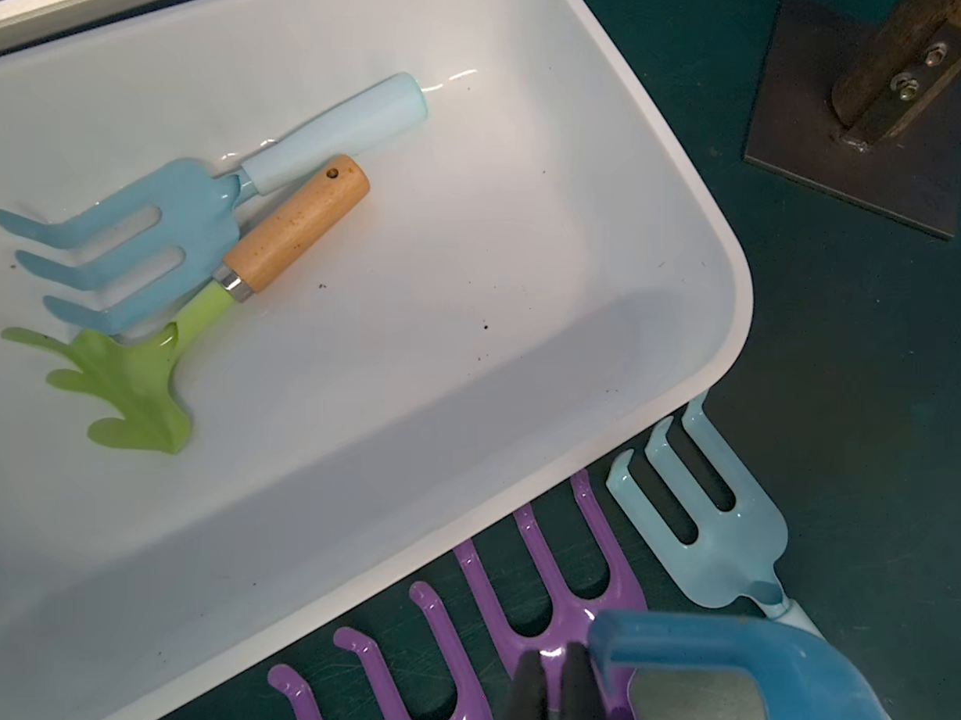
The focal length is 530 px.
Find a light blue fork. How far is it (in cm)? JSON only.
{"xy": [135, 248], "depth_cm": 25.6}
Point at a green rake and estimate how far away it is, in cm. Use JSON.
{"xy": [135, 385], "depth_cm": 24.3}
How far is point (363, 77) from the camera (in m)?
0.287
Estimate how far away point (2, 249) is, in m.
0.241
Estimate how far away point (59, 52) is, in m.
0.215
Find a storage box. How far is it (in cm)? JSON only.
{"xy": [727, 272], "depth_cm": 22.6}
